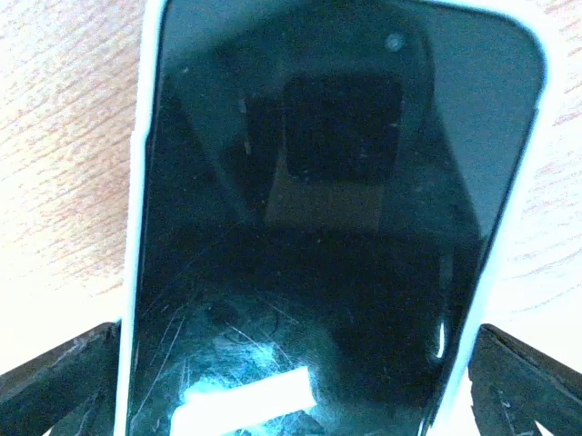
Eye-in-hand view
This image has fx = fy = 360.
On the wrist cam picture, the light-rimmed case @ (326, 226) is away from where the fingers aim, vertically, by 35 millimetres up.
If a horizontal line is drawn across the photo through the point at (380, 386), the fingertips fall above it.
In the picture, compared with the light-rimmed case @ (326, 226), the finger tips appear lower.
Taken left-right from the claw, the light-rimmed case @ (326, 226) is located 6 millimetres right.
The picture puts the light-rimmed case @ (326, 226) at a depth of 78 millimetres.
